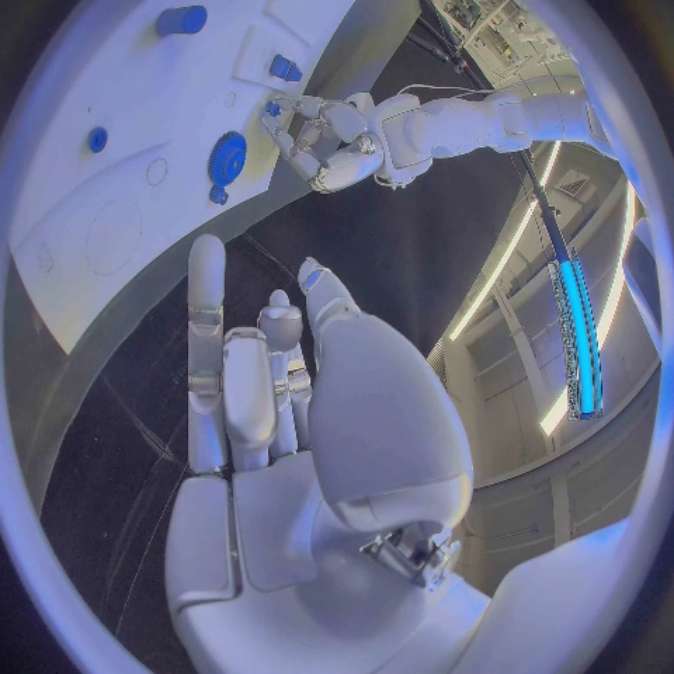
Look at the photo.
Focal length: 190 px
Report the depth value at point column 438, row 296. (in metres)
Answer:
1.019 metres
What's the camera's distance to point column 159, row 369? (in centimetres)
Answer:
53.9 centimetres
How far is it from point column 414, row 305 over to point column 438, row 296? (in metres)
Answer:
0.158 metres
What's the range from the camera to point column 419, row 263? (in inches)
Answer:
36.6 inches
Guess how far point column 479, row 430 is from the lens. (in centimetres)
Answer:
167.4 centimetres
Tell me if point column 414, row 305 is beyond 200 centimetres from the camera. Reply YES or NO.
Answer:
NO
